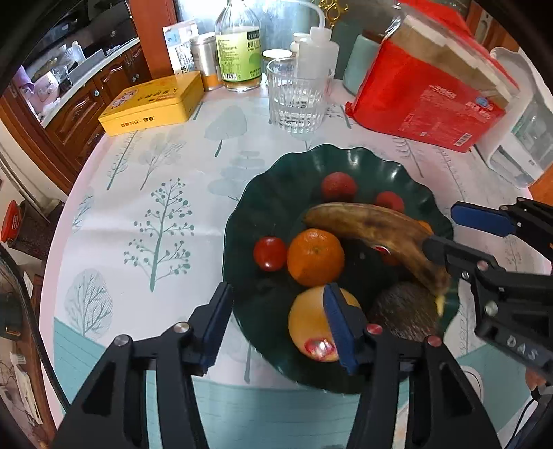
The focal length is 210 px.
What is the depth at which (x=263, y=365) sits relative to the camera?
15.4 centimetres

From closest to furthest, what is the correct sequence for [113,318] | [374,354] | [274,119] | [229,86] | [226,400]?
1. [374,354]
2. [226,400]
3. [113,318]
4. [274,119]
5. [229,86]

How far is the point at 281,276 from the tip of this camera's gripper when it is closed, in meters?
0.046

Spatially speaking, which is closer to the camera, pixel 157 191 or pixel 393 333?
pixel 393 333

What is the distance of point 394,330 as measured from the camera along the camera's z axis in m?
0.117

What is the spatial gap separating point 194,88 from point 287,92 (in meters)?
0.173

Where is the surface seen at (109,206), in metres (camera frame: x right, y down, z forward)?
(-0.216, -0.036, 0.213)

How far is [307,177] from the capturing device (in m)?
0.209

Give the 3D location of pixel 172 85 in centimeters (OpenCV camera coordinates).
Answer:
(-16.6, -24.1, 25.1)

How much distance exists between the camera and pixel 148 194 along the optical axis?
21.9 cm

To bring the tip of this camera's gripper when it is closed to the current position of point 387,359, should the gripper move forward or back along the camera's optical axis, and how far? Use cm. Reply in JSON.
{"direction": "back", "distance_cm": 7.2}

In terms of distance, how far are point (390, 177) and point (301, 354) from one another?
204 millimetres

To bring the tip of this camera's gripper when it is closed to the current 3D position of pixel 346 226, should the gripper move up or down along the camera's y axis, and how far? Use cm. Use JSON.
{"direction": "up", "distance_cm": 4.1}

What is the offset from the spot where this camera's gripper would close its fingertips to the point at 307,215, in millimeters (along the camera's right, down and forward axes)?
(28, -51, 53)

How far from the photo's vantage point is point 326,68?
24.9 cm

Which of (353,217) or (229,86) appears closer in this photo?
(353,217)

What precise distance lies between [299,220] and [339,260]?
0.060 meters

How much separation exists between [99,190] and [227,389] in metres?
0.302

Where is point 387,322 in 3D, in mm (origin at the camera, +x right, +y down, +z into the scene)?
(77, 61, 122)

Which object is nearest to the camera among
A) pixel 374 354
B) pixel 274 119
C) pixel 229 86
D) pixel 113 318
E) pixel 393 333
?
pixel 374 354

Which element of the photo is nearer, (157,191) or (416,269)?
(416,269)

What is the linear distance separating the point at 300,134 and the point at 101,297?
1.043 feet

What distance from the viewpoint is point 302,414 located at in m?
0.135

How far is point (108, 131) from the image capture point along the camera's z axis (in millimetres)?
263

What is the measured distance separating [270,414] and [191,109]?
40.2cm

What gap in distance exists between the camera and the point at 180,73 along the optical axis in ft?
0.975

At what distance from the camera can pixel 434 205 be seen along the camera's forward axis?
0.193m
